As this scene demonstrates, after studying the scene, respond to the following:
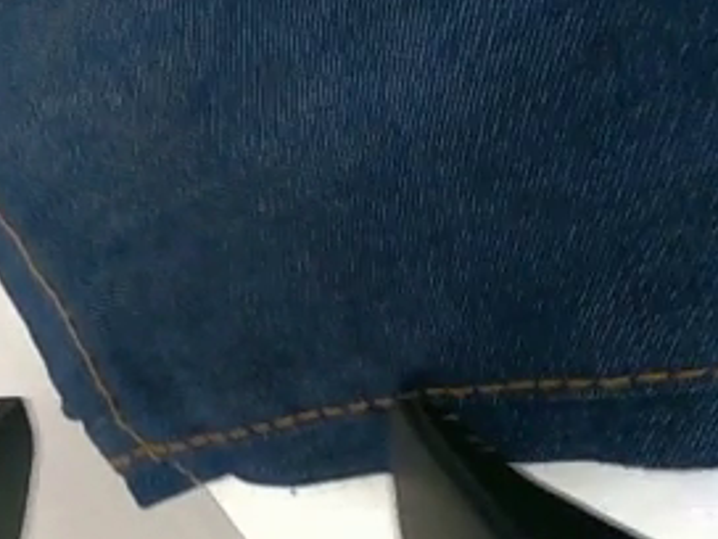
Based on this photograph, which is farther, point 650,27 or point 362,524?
point 362,524

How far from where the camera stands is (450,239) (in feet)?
0.41

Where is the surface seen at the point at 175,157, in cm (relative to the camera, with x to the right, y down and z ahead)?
(-2.6, -1.6, 14.3)

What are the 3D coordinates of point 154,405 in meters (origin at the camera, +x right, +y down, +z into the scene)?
(-0.035, 0.023, 0.171)

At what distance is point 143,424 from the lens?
6.87 inches

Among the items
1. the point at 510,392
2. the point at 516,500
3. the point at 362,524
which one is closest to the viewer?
the point at 516,500

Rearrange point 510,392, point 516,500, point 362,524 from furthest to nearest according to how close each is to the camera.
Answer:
point 362,524 → point 510,392 → point 516,500

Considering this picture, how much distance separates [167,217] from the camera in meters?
0.15

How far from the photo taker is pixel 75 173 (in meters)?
0.15

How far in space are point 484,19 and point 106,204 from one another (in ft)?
0.23

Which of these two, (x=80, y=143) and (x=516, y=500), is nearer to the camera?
(x=516, y=500)

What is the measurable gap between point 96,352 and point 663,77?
0.340 feet

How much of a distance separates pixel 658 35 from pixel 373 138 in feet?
0.11

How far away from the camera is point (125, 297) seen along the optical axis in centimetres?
16.3

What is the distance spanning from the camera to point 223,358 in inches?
6.29

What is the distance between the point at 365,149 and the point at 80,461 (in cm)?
14.1

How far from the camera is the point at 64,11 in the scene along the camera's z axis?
13.9cm

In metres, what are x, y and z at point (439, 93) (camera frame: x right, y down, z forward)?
(0.009, -0.020, 0.118)

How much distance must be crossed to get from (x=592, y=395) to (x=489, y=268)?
0.065 feet

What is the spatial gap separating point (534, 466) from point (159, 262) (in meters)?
0.06

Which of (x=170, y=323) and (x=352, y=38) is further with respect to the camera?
(x=170, y=323)

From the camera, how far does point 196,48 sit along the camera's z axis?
0.427 feet

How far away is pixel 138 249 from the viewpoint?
0.517 ft
